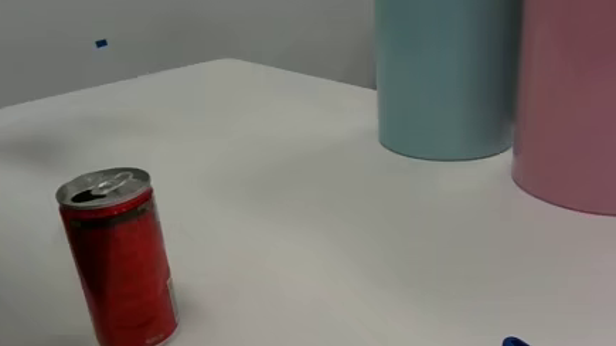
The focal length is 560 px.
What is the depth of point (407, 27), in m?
0.53
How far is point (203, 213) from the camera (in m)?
0.51
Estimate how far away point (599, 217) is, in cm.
44.3
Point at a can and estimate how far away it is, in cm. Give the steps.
Location: (119, 261)
Opposite edges: (78, 274), (165, 249)
Apparent span = √((165 - 78)² + (274 - 249)²) = 91 px
True span ≈ 5.0 cm
Depth = focal length × true span / apparent span = 560 × 5.0 / 91 = 30.8 cm
